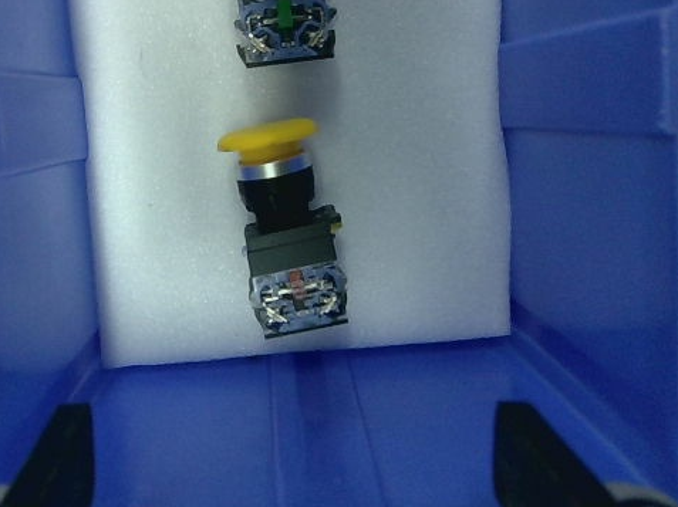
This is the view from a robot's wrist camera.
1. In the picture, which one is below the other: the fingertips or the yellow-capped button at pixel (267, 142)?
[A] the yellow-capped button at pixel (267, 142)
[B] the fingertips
[B] the fingertips
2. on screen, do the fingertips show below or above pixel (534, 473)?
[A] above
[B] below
[A] above
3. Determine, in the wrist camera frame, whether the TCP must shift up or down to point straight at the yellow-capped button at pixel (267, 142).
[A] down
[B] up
[B] up
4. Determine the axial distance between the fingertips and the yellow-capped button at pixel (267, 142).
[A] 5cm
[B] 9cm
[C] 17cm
[B] 9cm
